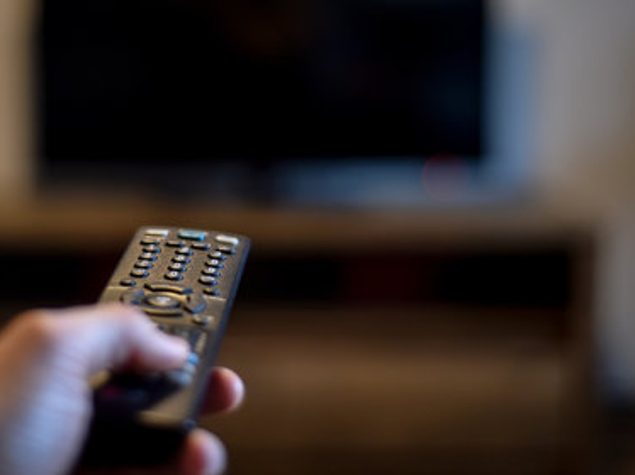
Give me the depth of the flat screen tv.
Answer:
2.87 m
